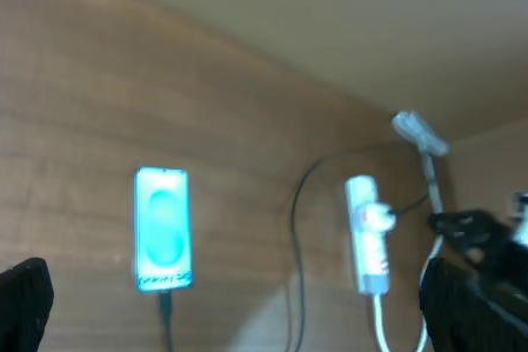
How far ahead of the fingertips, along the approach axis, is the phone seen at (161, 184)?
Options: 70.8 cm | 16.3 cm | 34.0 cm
34.0 cm

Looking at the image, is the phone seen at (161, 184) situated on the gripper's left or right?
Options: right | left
left

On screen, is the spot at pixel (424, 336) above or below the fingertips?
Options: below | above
below

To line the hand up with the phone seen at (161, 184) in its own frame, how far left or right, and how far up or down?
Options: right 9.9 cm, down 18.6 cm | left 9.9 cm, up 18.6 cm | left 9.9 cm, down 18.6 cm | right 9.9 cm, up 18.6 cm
left 9.9 cm, down 18.6 cm

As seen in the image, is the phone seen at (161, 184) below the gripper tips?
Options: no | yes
no

